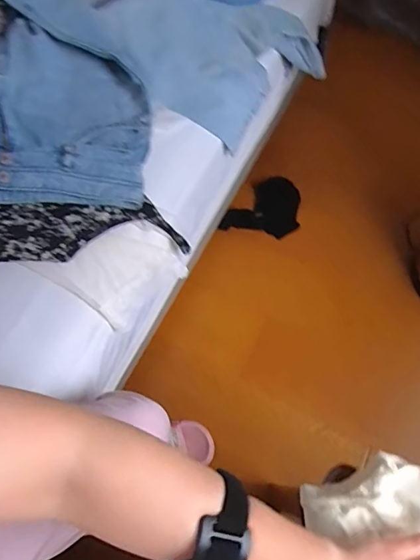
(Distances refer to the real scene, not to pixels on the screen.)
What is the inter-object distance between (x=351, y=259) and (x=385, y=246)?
0.322 feet

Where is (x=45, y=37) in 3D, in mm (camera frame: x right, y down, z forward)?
(-225, -330, 602)

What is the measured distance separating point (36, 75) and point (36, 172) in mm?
139

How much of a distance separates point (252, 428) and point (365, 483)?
59.7 cm

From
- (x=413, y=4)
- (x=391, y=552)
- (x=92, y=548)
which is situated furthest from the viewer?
(x=413, y=4)

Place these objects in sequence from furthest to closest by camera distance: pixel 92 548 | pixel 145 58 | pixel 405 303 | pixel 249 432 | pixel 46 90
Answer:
pixel 405 303 → pixel 249 432 → pixel 145 58 → pixel 46 90 → pixel 92 548

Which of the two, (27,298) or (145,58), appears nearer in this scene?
(27,298)

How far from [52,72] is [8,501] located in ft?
1.814

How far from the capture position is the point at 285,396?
0.997m

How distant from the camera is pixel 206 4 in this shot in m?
0.714

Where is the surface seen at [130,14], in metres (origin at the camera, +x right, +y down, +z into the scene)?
(-0.119, -0.392, 0.666)

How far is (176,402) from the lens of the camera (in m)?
1.015

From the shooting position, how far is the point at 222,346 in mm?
1037

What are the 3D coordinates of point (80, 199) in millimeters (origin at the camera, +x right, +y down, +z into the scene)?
(-170, -104, 578)

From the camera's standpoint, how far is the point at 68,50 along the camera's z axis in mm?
619

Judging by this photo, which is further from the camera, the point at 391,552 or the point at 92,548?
the point at 92,548

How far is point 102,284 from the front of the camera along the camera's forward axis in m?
0.560

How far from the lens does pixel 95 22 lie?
0.644m

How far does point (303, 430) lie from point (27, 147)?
753 mm

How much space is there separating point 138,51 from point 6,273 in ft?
1.261

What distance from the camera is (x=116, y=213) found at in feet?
1.913

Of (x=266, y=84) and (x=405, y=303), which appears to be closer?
(x=266, y=84)

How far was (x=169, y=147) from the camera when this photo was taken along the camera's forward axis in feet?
2.108
